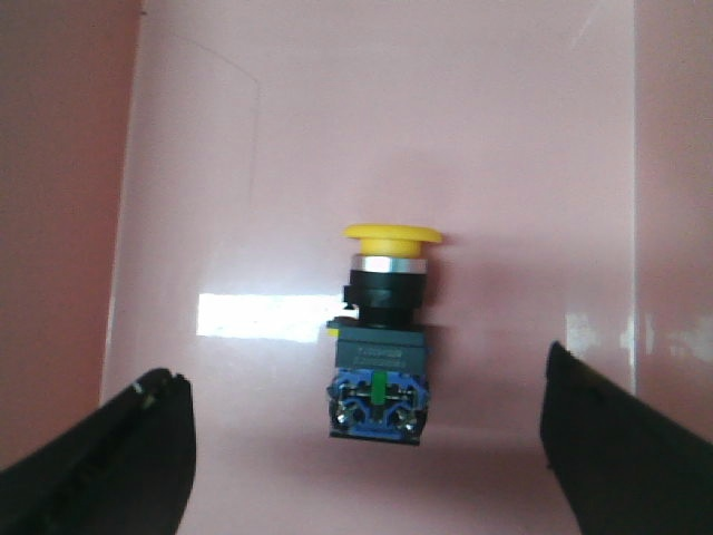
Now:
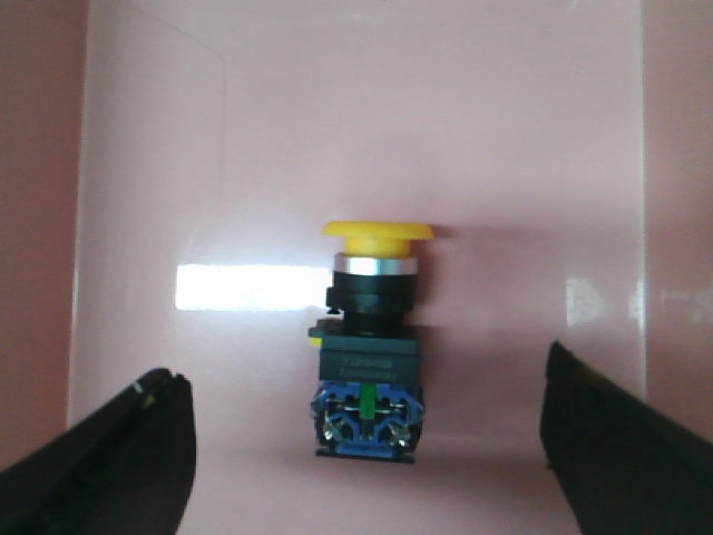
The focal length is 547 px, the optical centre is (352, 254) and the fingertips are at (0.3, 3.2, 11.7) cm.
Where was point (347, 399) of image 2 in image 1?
[359, 385]
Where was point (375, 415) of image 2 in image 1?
[385, 400]
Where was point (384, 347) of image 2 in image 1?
[395, 338]
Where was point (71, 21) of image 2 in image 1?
[122, 45]
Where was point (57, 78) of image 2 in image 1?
[106, 96]
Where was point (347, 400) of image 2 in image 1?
[359, 386]
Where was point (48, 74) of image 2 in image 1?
[99, 91]
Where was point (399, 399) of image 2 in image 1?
[407, 386]
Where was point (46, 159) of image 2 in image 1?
[93, 169]
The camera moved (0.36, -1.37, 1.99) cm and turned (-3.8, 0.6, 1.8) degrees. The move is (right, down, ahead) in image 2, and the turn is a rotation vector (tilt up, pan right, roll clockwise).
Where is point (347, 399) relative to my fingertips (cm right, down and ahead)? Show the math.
Match in image 1: (359, 385)
Lens distortion: small
With the camera's turn undone = (359, 385) rotated by (3.8, -0.6, -1.8) degrees = (357, 347)
Disparity in y = 347 - 399 = -52 px
Pixels from centre = 347 - 254 = 93 px
Depth = (focal length * move down - pixels from centre * move ahead) / disparity = (547 * (-1.37) - 93 * 1.99) / (-52) = (-749.39 - 185.07) / (-52) = -934.46 / (-52) = 18.0 cm
Right of the camera = (x - centre x) * depth / focal length = (347 - 352) * 18.0 / 547 = -0.2 cm
Down from the camera = (y - centre y) * depth / focal length = (399 - 254) * 18.0 / 547 = 4.8 cm
From the fingertips = (right, down, depth) - fingertips = (-0.2, 4.8, 18.0) - (0.3, 3.2, 11.7) = (-0.5, 1.6, 6.3) cm
Is that point where the fingertips would close? no
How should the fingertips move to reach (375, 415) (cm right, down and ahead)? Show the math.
Match in image 1: (385, 400)
Lens distortion: small
With the camera's turn undone = (385, 400) rotated by (3.8, -0.6, -1.8) degrees = (383, 361)
Disparity in y = 361 - 415 = -54 px
Pixels from centre = 361 - 254 = 107 px
Depth = (focal length * move down - pixels from centre * move ahead) / disparity = (547 * (-1.37) - 107 * 1.99) / (-54) = (-749.39 - 212.93) / (-54) = -962.32 / (-54) = 17.8 cm
Right of the camera = (x - centre x) * depth / focal length = (375 - 352) * 17.8 / 547 = 0.7 cm
Down from the camera = (y - centre y) * depth / focal length = (415 - 254) * 17.8 / 547 = 5.2 cm
From the fingertips = (right, down, depth) - fingertips = (0.7, 5.2, 17.8) - (0.3, 3.2, 11.7) = (0.4, 2.0, 6.1) cm
Is that point where the fingertips would close? no
